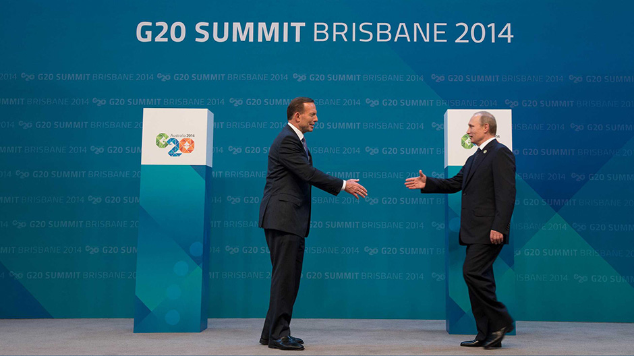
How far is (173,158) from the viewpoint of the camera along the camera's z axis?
13.7 feet

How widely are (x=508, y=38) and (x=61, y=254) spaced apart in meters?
4.66

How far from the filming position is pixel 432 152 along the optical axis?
5191 mm

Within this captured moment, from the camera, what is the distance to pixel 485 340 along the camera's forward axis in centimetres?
357

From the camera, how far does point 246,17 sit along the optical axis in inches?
211

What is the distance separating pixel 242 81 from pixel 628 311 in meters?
4.12

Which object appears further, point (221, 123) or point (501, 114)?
point (221, 123)

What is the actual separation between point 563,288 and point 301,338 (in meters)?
2.60

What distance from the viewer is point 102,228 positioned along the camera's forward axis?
514 centimetres

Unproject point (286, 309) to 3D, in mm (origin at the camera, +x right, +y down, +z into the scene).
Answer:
(-187, 815, 3449)

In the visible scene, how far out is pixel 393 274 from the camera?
16.7 ft

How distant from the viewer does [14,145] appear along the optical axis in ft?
17.1

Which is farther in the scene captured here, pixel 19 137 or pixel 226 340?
pixel 19 137

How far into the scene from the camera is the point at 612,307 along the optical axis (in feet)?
16.4

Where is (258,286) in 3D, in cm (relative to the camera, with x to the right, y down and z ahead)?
(-54, 100, 511)

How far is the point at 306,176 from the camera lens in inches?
135

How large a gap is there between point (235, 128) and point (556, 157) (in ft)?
9.88

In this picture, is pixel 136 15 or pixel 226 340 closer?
pixel 226 340

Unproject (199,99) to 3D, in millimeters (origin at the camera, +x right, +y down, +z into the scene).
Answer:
(-1110, -745, 5262)

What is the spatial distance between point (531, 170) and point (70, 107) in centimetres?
436

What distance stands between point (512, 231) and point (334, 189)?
1520 mm
